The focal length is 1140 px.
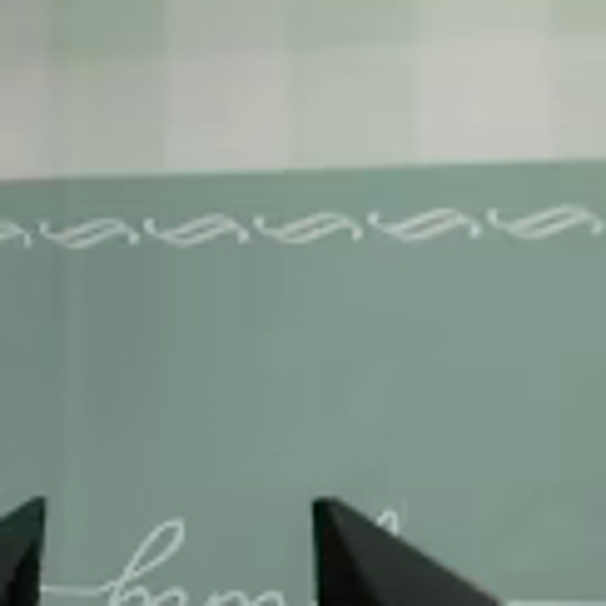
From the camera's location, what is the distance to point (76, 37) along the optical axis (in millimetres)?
382

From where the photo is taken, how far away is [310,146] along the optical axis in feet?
1.217

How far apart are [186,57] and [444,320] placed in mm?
121

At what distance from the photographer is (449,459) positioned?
0.357 meters

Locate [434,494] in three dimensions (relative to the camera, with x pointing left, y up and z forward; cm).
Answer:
(-4.0, -5.9, 35.6)

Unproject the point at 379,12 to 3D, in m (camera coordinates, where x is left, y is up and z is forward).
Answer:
(-0.025, 0.094, 0.375)

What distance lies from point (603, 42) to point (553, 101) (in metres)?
0.024

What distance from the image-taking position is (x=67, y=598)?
36.1 centimetres

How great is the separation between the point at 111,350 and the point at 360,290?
0.083m

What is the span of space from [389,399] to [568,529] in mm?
65

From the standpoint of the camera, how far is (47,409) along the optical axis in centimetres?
36.7

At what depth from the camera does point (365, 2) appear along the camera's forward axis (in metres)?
0.376

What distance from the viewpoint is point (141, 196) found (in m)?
0.373

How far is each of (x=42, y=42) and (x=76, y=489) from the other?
0.152 m

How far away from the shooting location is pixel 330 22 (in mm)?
376

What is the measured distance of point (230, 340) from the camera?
36.5cm

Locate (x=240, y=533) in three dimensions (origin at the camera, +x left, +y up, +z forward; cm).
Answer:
(2.0, -7.3, 35.9)

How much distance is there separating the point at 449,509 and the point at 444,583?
7.83 inches
